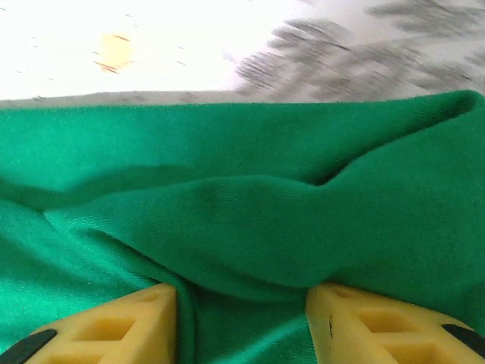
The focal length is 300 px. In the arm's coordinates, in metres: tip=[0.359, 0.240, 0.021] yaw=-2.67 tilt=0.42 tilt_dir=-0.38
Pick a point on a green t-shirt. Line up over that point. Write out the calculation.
Green t-shirt: pixel (241, 205)
Spot straight below the gripper: (248, 294)
Gap right in the picture ~ 0.002 m
Gap up in the picture ~ 0.031 m
Picture right, in the arm's axes = (cos(yaw), sin(yaw)) = (cos(-2.67), sin(-2.67)) = (-0.891, -0.454)
Picture up, in the arm's axes = (-sin(yaw), cos(yaw)) = (0.454, -0.891)
Move = gap right * picture right + gap up * picture up = 0.002 * (-0.891, -0.454) + 0.031 * (0.454, -0.891) = (0.012, -0.029) m
New position = tip + move = (0.359, 0.240) + (0.012, -0.029) = (0.371, 0.211) m
Distance to move = sqrt(0.012**2 + (-0.029)**2) = 0.031 m
Lined up before the move (within 0.02 m)? 0.031 >= 0.02, so no
